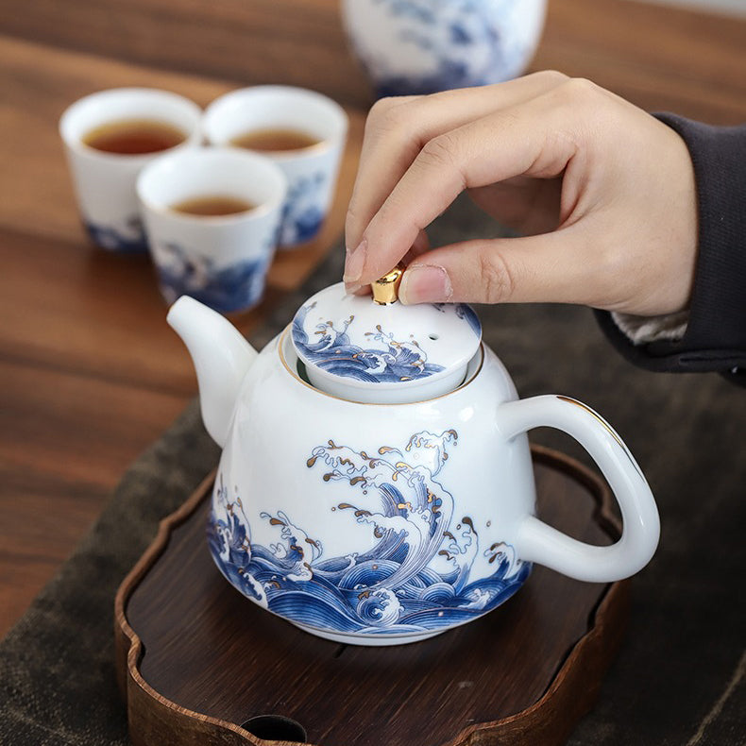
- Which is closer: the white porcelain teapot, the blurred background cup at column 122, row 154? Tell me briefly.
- Closer: the white porcelain teapot
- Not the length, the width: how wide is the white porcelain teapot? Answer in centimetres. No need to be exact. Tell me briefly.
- Something like 15 centimeters.
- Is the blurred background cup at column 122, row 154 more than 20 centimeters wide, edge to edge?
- No.
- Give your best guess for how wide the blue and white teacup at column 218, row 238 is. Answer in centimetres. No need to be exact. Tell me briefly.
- 6 centimeters, roughly.
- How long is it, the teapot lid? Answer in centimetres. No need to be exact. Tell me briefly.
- Probably 6 centimeters.
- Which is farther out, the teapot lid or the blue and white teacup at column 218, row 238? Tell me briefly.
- That would be the blue and white teacup.
